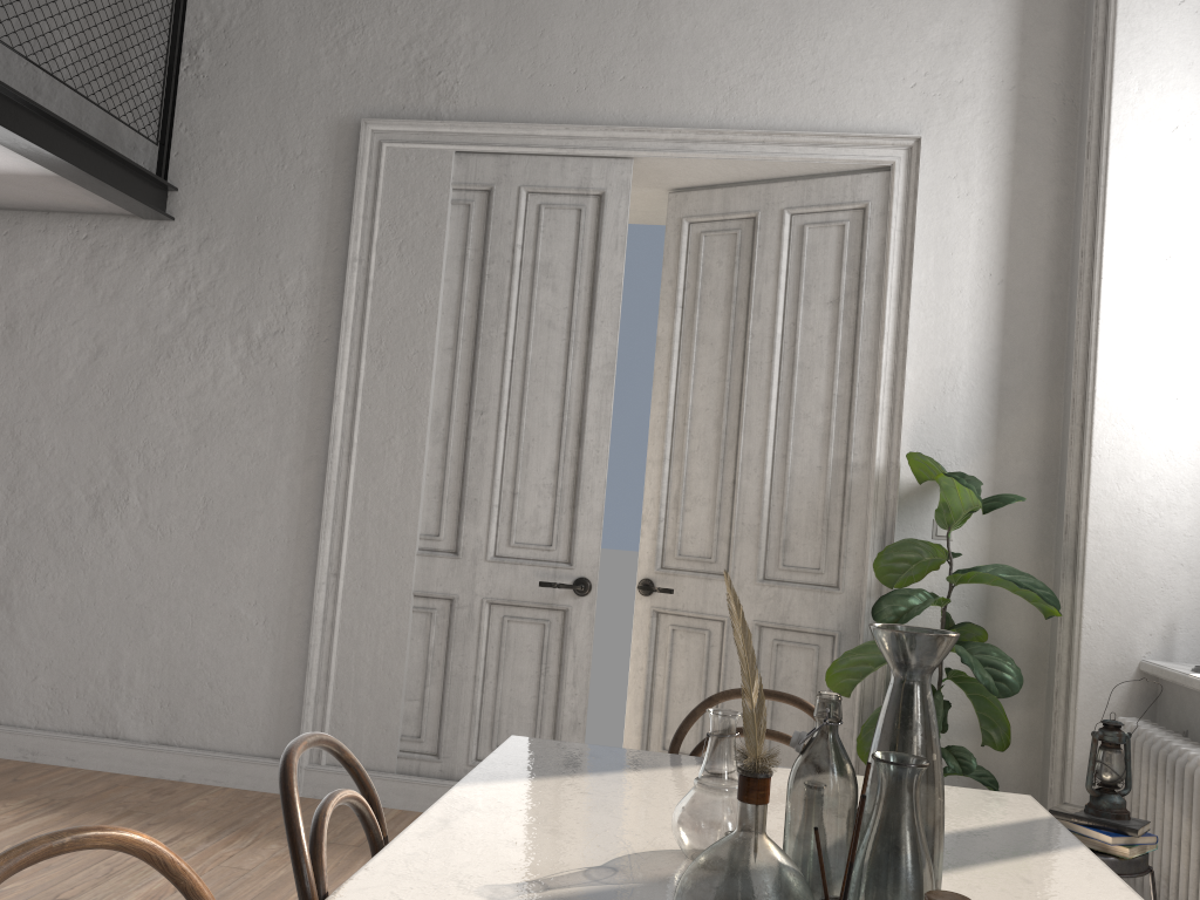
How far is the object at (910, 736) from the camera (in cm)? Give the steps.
Endpoints: (953, 631), (936, 887)
Actual span ≈ 33.7 cm
Span in the image = √((953 - 936)² + (887 - 631)²) = 257 px
Focal length ≈ 1040 px
Depth = focal length × actual span / span in the image = 1040 × 33.7 / 257 = 136.4 cm
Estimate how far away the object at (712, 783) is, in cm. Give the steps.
Endpoints: (708, 709), (705, 849)
Actual span ≈ 21.0 cm
Span in the image = √((708 - 705)² + (849 - 709)²) = 140 px
Depth = focal length × actual span / span in the image = 1040 × 21.0 / 140 = 156.0 cm
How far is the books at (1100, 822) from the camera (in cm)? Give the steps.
Endpoints: (1048, 809), (1149, 830)
Actual span ≈ 27.5 cm
Span in the image = √((1149 - 1048)² + (830 - 809)²) = 103 px
Depth = focal length × actual span / span in the image = 1040 × 27.5 / 103 = 277.7 cm
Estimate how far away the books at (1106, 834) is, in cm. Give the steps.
Endpoints: (1061, 822), (1157, 838)
Actual span ≈ 26.1 cm
Span in the image = √((1157 - 1061)² + (838 - 822)²) = 97 px
Depth = focal length × actual span / span in the image = 1040 × 26.1 / 97 = 279.8 cm
